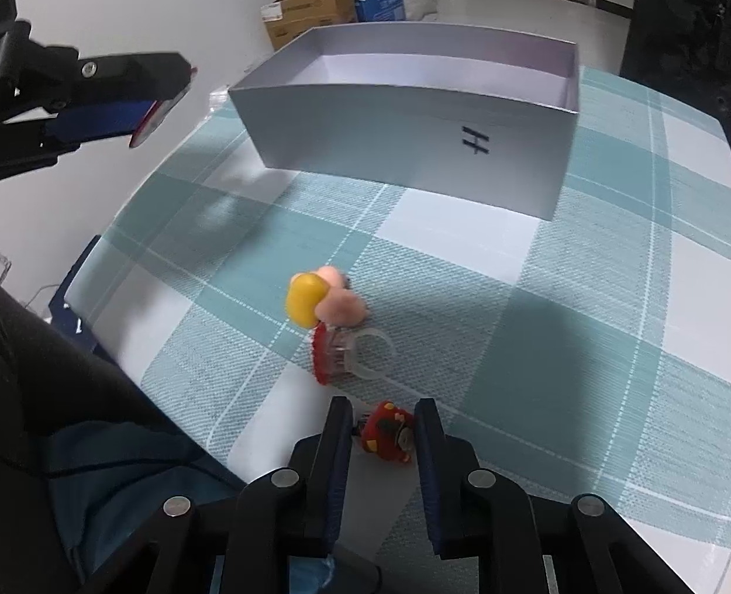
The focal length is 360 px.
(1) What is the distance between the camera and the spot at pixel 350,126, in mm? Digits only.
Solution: 165
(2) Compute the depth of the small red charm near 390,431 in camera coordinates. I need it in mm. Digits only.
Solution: 115
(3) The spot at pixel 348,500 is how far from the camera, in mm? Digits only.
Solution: 116
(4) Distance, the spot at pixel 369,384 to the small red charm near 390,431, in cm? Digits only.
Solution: 2.6
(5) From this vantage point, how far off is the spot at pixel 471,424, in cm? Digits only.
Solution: 12.1
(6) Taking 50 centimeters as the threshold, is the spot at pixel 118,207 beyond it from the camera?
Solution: Yes
